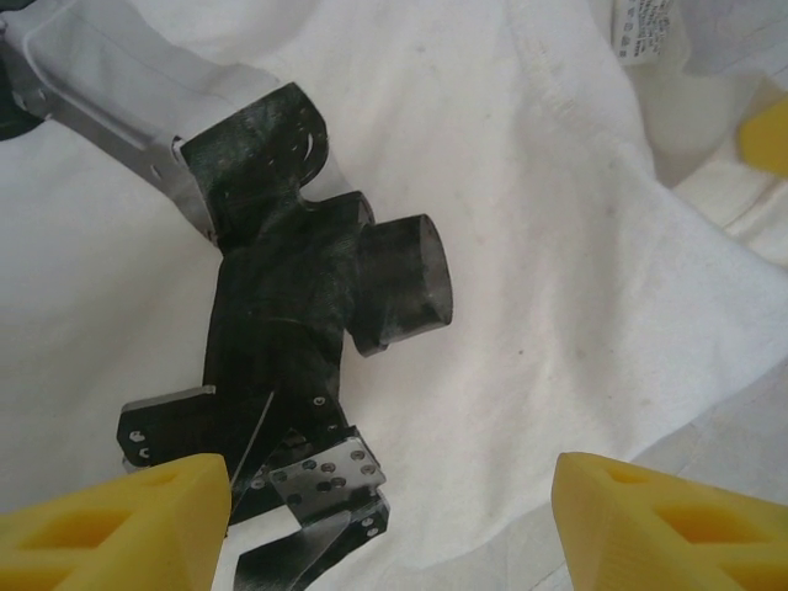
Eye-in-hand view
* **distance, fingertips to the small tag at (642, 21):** 251 millimetres
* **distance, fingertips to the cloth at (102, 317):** 102 millimetres
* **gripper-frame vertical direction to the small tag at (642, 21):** up
